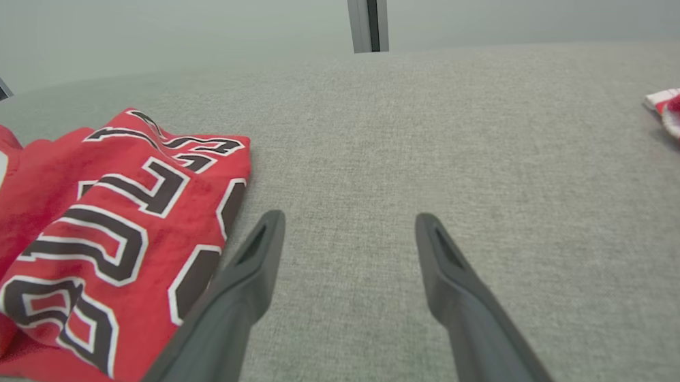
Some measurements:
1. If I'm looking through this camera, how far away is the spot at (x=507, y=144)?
It's 7.8 in away.
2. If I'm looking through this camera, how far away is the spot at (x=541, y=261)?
It's 5.5 in away.
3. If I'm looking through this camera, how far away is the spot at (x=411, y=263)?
It's 5.8 in away.
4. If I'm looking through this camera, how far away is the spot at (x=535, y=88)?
It's 9.8 in away.
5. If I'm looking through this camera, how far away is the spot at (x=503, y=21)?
It's 23.3 in away.
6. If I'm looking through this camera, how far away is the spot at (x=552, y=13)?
It's 22.2 in away.
